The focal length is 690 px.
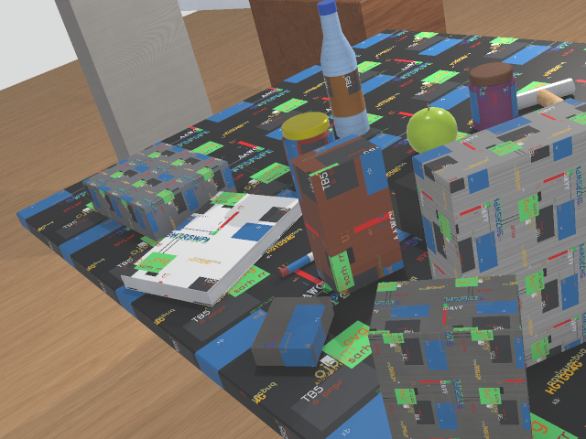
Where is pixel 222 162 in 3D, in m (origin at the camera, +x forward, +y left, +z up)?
(1.099, 0.113, 0.091)

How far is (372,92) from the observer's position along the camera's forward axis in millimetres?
1377

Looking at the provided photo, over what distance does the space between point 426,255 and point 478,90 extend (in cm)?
34.4

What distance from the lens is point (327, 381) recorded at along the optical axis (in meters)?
0.702

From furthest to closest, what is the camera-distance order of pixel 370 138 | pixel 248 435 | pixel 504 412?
1. pixel 248 435
2. pixel 370 138
3. pixel 504 412

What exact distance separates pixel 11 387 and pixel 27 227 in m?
0.786

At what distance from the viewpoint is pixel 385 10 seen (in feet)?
6.888

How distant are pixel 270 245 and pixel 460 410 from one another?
1.590ft

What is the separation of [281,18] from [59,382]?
136.9cm

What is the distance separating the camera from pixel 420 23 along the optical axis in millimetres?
2205

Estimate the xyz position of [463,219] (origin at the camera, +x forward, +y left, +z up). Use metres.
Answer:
(0.558, -0.138, 0.000)

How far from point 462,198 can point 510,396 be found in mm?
155

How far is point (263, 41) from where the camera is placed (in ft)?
8.261

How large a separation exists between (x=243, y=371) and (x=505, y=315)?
1.150 feet

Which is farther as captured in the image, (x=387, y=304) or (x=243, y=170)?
(x=243, y=170)

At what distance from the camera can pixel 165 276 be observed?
0.909m

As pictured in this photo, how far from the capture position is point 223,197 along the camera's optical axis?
107.4cm

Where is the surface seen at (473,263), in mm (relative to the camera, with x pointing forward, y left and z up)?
(581, -152, -37)

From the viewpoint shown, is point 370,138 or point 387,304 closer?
point 387,304

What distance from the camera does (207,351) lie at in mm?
790

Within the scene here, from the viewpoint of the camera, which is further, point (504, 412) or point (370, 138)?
point (370, 138)

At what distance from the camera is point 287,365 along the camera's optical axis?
0.735m

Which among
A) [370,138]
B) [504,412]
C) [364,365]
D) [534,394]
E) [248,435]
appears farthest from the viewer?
[248,435]
